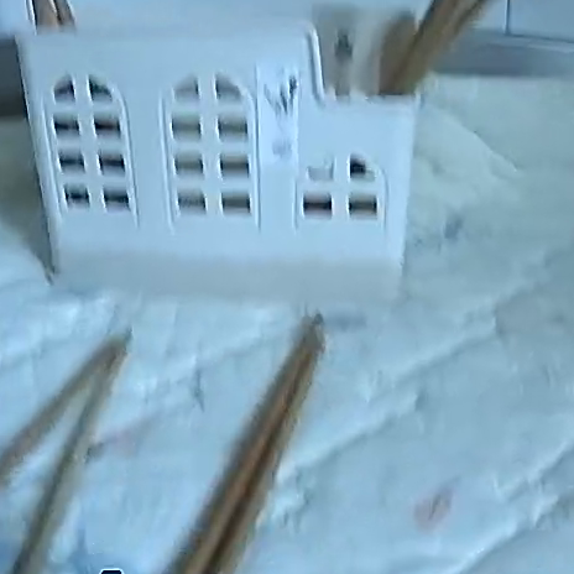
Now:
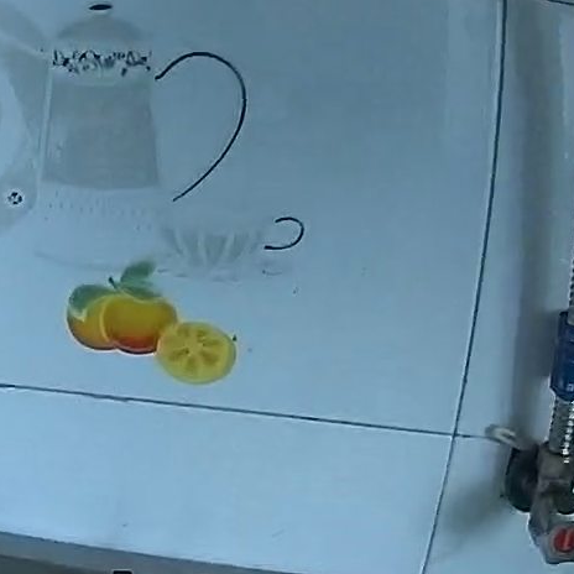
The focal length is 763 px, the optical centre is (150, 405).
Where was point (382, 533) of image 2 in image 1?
out of view
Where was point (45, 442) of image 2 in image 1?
out of view
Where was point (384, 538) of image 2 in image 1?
out of view
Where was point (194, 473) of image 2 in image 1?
out of view
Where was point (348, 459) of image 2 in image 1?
out of view
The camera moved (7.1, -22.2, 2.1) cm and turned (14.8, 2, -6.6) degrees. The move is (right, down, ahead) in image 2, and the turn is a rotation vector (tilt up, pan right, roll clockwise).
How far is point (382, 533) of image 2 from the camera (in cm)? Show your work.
In image 1: out of view, so can't triangulate
Depth ≈ 45.5 cm
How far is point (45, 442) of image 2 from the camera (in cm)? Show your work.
In image 1: out of view, so can't triangulate
Depth ≈ 48.0 cm
